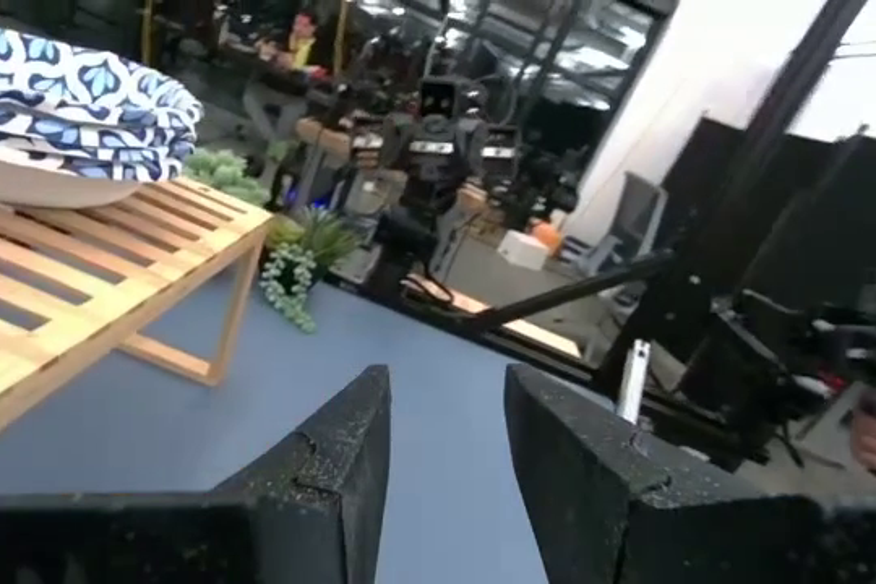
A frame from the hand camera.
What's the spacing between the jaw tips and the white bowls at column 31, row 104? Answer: The white bowls at column 31, row 104 is 25.3 cm away.
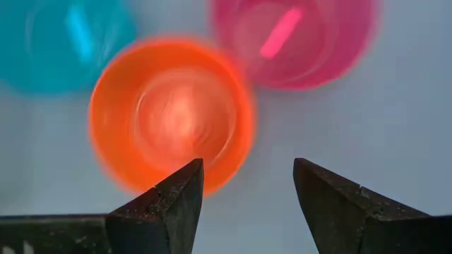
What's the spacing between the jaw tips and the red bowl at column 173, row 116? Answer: The red bowl at column 173, row 116 is 11.7 cm away.
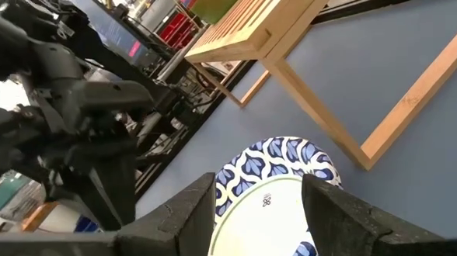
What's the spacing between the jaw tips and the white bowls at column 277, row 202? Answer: The white bowls at column 277, row 202 is 16.9 cm away.
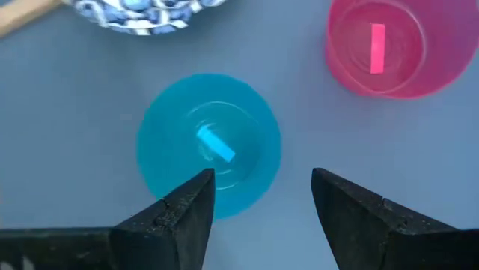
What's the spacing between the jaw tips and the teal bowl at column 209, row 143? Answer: The teal bowl at column 209, row 143 is 15.0 cm away.
